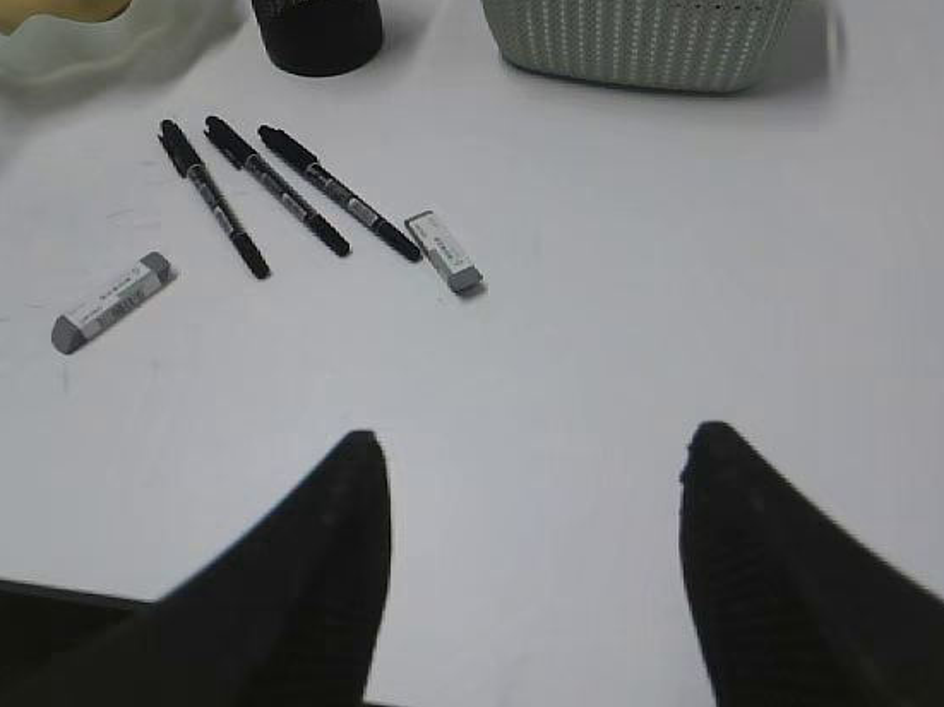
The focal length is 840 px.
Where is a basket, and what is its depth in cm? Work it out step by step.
Position in the image: (585, 9)
Endpoints: (487, 16), (790, 16)
Apparent span = 790 - 487 = 303 px
Physical span ≈ 16.9 cm
Depth = focal length × physical span / apparent span = 840 × 16.9 / 303 = 46.9 cm
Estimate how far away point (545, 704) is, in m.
0.303
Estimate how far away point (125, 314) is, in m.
0.404
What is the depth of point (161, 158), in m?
0.466
